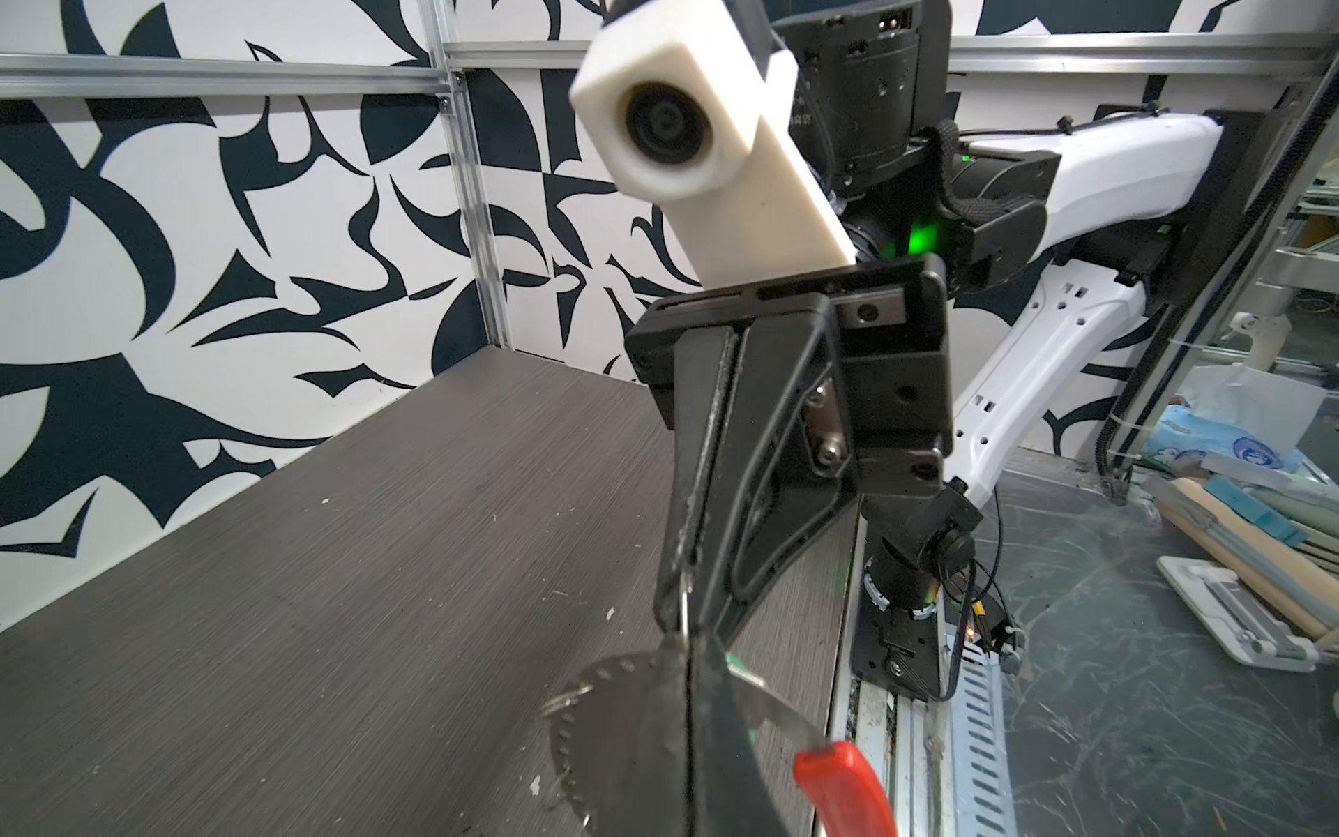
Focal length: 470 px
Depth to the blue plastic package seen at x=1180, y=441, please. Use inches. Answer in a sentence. It's 23.8 inches away.
